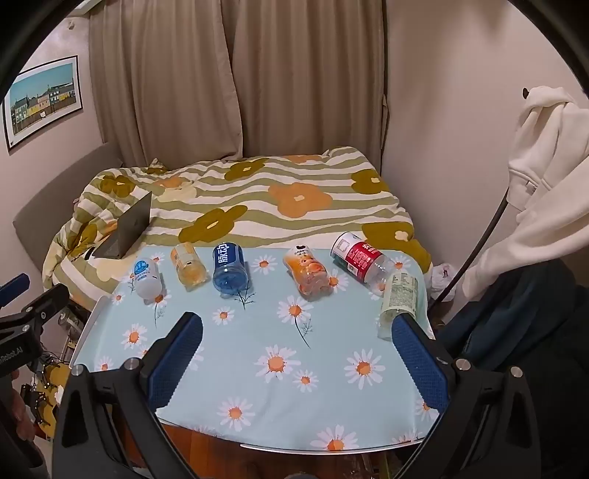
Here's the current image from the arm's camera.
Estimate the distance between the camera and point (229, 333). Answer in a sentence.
That's 14.1 inches.
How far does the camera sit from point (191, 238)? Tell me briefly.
Estimated at 33.2 inches.
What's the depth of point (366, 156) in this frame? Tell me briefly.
Approximately 58.2 inches.
